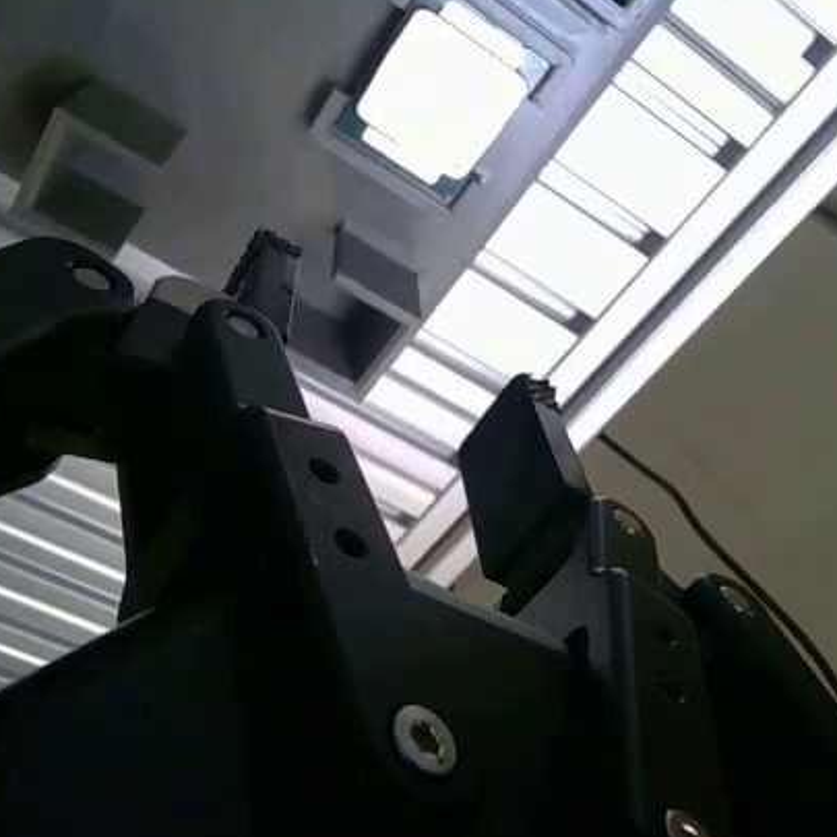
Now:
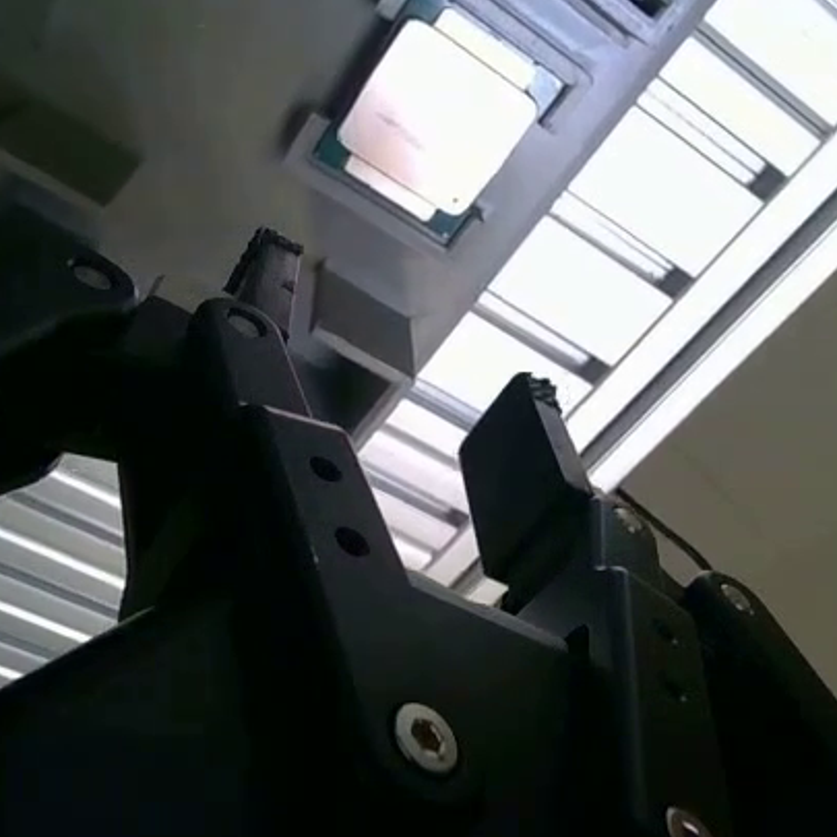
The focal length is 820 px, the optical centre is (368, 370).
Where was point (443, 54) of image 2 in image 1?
[446, 39]
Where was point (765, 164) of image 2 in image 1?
[727, 137]
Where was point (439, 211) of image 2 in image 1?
[443, 176]
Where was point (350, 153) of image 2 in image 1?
[367, 125]
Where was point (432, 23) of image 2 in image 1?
[438, 13]
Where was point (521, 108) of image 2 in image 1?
[514, 86]
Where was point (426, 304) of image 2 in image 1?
[431, 261]
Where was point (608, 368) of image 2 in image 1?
[592, 321]
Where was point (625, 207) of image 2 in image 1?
[605, 175]
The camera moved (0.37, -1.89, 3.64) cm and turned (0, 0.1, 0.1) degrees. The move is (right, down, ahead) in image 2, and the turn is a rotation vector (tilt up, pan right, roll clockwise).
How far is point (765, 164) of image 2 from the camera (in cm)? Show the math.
Match in image 1: (727, 137)
Lens distortion: small
Corrected for the turn = (727, 137) rotated by (0, -0.1, -0.1) degrees = (725, 137)
Shift in x = 725 - 765 = -40 px
Pixels from centre = 725 - 368 = 357 px
Depth = (focal length · move right - pixels from centre · move ahead) / shift = (820 · 0.37 - 357 · 3.64) / (-40) = (303.4 - 1299.48) / (-40) = -996.08 / (-40) = 24.9 cm
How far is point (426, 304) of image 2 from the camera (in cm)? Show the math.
Match in image 1: (431, 261)
Lens distortion: small
Corrected for the turn = (431, 261) rotated by (0, -0.1, -0.1) degrees = (429, 261)
Shift in y = 261 - 304 = -43 px
Pixels from centre = 261 - 370 = -109 px
Depth = (focal length · move down - pixels from centre · move ahead) / shift = (820 · (-1.89) - (-109) · 3.64) / (-43) = (-1549.8 - (-396.76)) / (-43) = -1153.04 / (-43) = 26.8 cm
